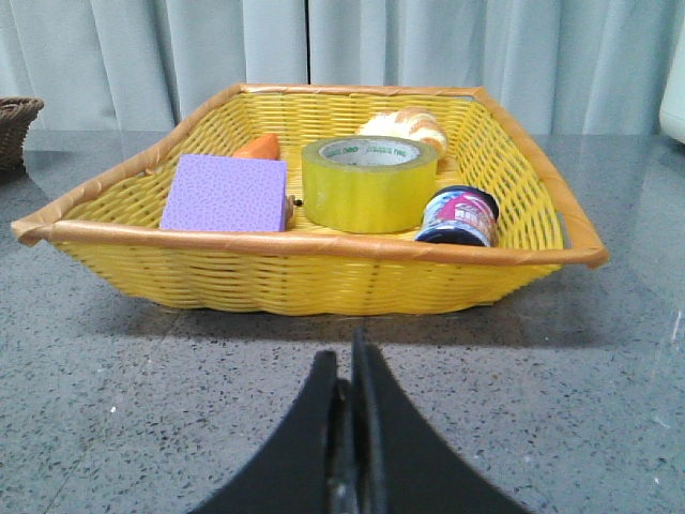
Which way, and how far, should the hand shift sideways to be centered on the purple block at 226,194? Left by 6.5 centimeters.
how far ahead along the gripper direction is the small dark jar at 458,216 19.1 centimeters.
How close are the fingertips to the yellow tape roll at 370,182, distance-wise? 28.1 centimeters.
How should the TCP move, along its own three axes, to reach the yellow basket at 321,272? Left by 1.3 centimeters, down by 3.4 centimeters, forward by 14.3 centimeters.
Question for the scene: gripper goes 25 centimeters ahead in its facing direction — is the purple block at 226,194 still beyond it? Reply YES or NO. NO.
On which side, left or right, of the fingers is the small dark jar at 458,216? Right.
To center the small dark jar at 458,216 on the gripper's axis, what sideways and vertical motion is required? Right by 6.4 centimeters, down by 2.0 centimeters.
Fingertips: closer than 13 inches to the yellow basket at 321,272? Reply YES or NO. YES.
